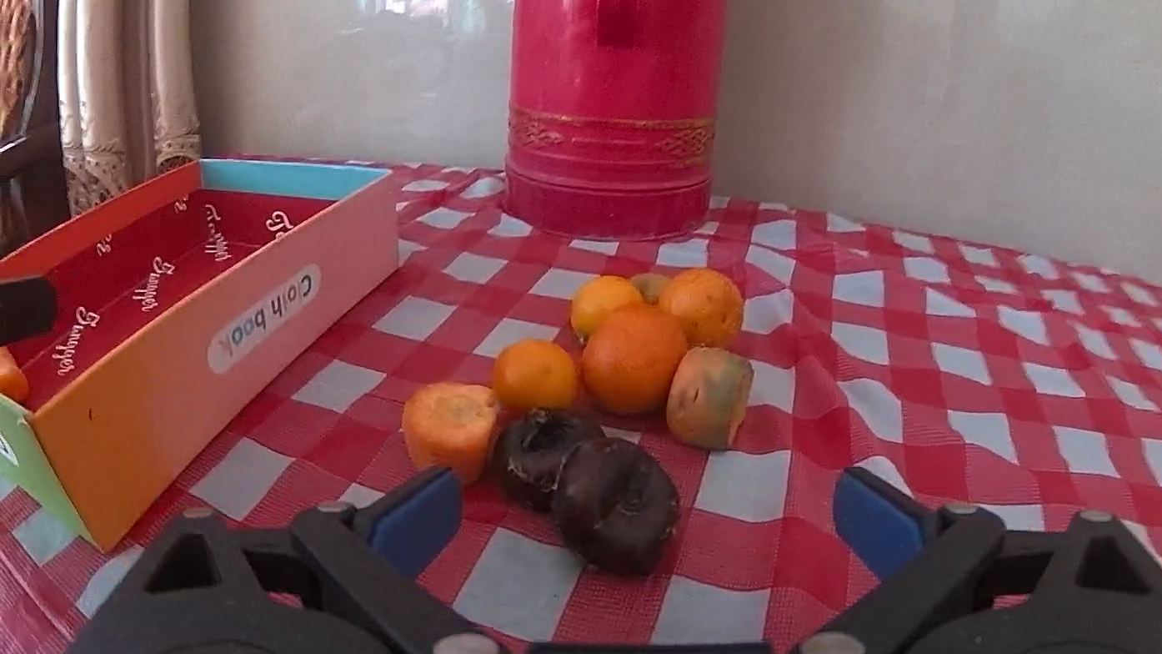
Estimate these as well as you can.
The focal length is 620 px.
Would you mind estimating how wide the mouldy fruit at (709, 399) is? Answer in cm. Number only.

2.8

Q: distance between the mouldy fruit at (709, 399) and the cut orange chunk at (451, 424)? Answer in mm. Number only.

87

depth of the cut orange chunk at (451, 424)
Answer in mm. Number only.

188

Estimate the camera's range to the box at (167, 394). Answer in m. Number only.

0.167

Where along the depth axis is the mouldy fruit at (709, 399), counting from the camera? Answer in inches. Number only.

8.4

